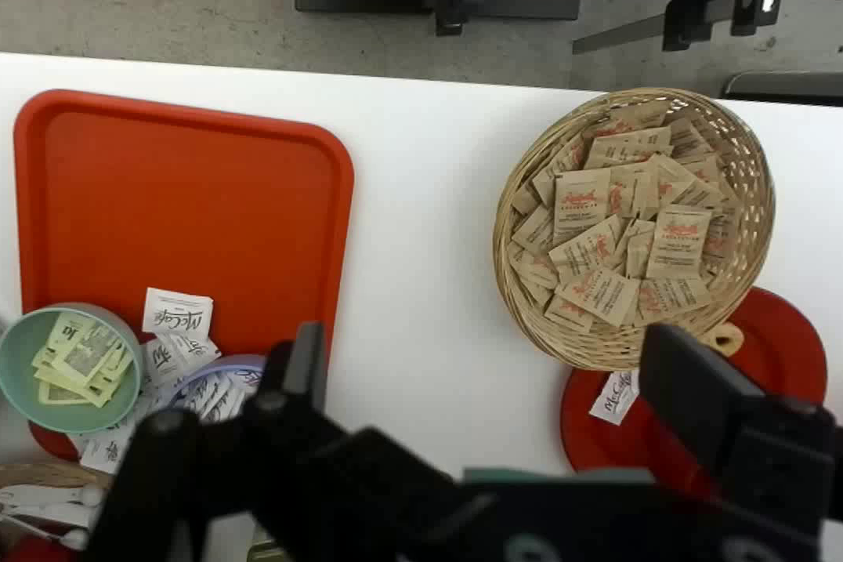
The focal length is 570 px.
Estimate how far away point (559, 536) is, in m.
0.079
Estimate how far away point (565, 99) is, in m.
0.483
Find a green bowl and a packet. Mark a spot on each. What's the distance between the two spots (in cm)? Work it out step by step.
Green bowl: at (84, 418), depth ≈ 52.2 cm
Packet: at (682, 222), depth ≈ 48.2 cm
Offset in the image plane ≈ 55.0 cm
Depth offset = 52.2 - 48.2 = 4.0 cm
Total distance = √(offset in the image plane² + depth offset²) = √(55.0² + 4.0²) = 55.1 cm
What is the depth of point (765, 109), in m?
0.491
